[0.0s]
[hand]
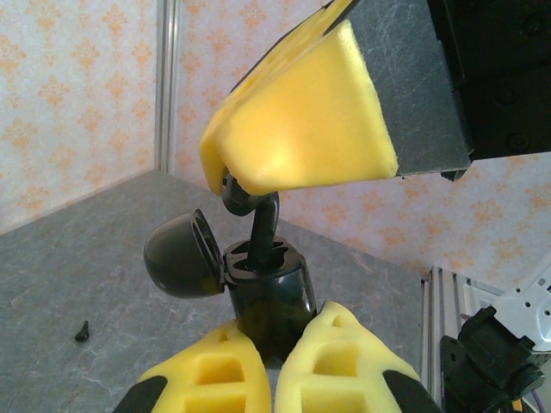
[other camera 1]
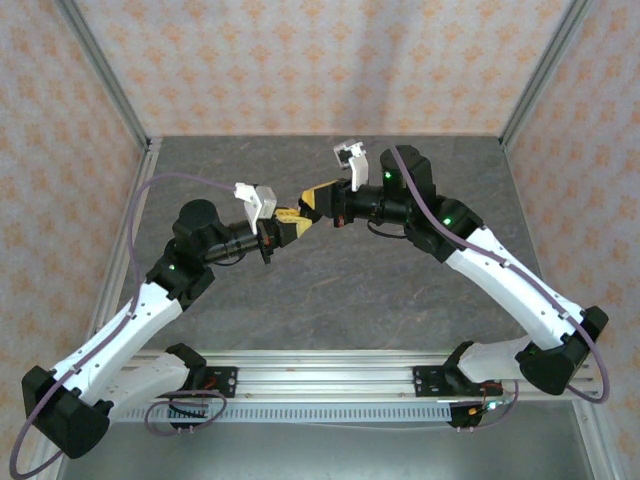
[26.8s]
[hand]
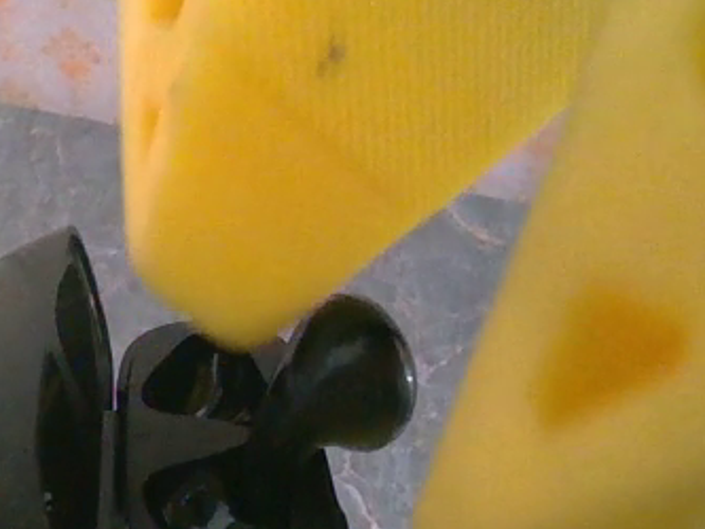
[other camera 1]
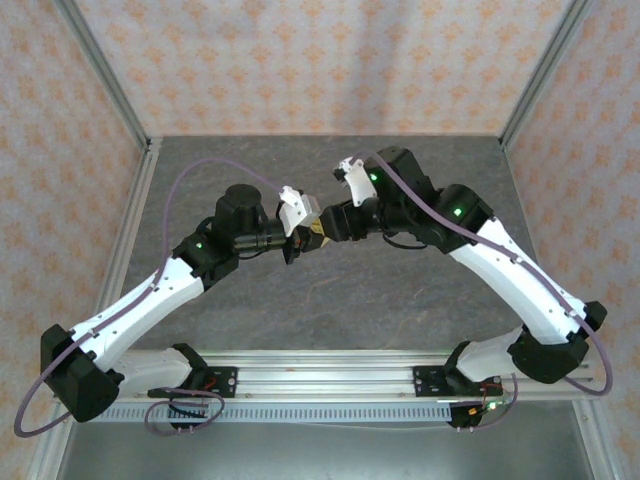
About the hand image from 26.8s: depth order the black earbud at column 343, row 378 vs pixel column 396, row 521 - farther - pixel column 396, row 521
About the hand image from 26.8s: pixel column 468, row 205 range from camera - 69.0 cm
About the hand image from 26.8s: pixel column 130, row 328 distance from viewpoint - 53.3 cm
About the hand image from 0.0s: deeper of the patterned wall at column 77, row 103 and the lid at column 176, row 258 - the patterned wall
